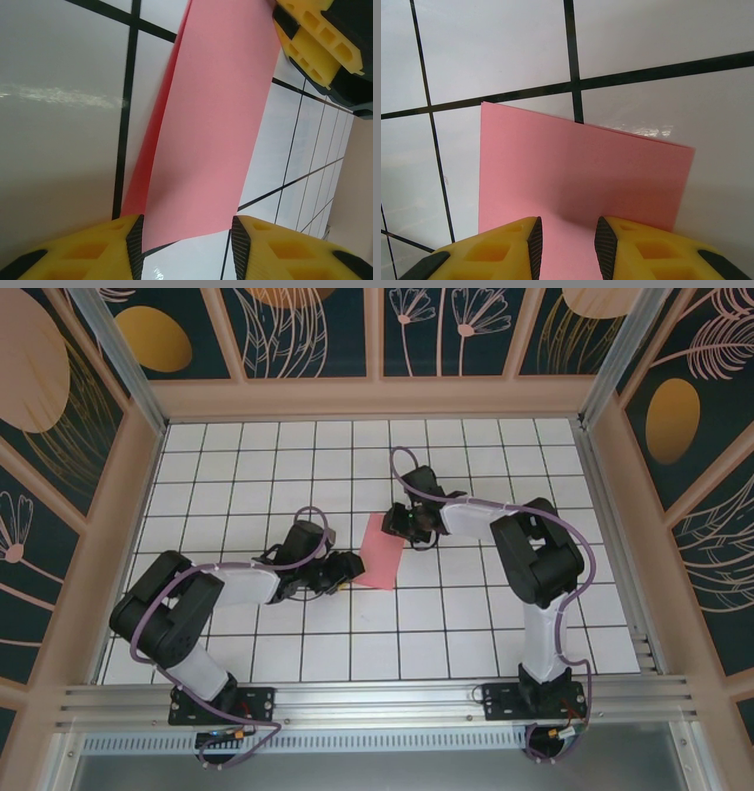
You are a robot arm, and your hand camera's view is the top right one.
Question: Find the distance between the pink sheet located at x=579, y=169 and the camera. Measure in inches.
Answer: 3.6

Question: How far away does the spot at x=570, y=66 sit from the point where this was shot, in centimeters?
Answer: 8.7

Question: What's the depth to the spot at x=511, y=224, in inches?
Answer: 3.2

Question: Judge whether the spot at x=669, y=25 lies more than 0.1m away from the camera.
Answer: no

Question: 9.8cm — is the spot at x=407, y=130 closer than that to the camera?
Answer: no

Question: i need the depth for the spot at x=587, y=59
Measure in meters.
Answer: 0.084

